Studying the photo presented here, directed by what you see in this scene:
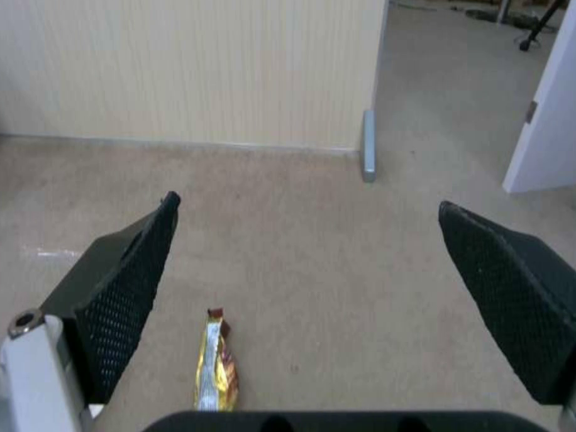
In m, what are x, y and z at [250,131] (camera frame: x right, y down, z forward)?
(-0.119, -0.204, 0.992)

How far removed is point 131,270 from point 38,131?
1241 millimetres

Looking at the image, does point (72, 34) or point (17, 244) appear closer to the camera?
point (17, 244)

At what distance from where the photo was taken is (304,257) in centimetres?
68.5

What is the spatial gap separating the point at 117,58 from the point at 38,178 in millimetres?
341

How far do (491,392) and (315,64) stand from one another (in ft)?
2.367

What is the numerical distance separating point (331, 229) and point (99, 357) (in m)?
0.695

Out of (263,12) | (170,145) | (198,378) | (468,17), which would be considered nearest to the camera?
(198,378)

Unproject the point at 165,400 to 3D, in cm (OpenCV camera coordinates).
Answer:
(-18.9, 21.3, 47.2)

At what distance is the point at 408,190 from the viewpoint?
2.863 ft

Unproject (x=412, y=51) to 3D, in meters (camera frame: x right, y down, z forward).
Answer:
(0.764, -0.752, 1.880)

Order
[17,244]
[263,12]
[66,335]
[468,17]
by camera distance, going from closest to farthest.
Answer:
[66,335] → [17,244] → [263,12] → [468,17]

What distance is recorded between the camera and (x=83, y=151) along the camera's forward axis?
98.4 centimetres

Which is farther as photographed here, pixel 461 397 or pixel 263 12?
pixel 263 12

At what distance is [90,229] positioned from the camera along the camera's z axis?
73.5cm

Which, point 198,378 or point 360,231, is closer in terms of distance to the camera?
point 198,378

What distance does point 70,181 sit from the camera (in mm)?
868

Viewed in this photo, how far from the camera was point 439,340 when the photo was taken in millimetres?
550

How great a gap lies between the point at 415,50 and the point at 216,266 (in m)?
1.750

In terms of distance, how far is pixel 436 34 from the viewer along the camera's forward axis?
7.289ft

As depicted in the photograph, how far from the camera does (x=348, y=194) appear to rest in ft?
2.796

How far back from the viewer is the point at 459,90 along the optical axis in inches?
56.49

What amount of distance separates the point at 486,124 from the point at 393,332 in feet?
3.133
